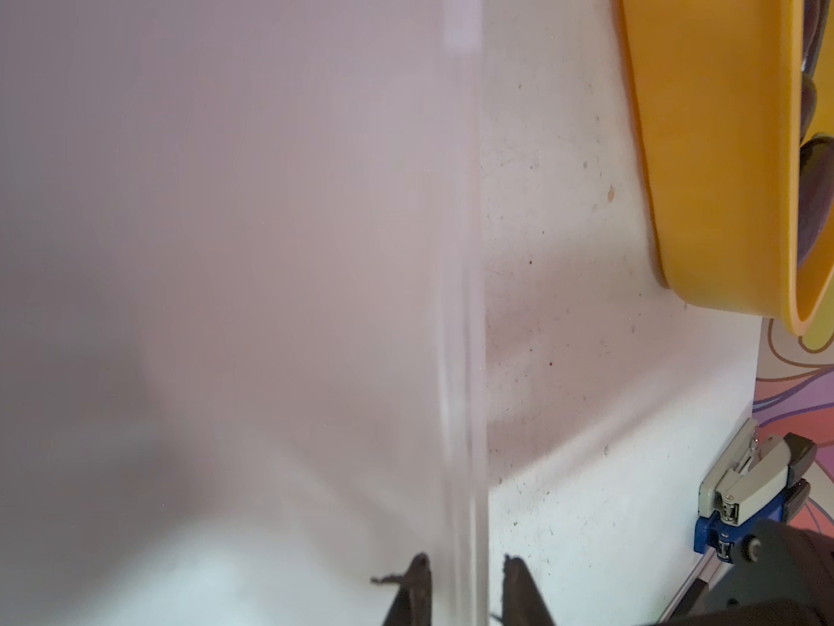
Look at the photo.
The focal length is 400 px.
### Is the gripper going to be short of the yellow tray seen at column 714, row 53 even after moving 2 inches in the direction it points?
yep

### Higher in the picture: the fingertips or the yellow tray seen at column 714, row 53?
the yellow tray seen at column 714, row 53

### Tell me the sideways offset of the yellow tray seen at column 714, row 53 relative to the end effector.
right 4.1 inches

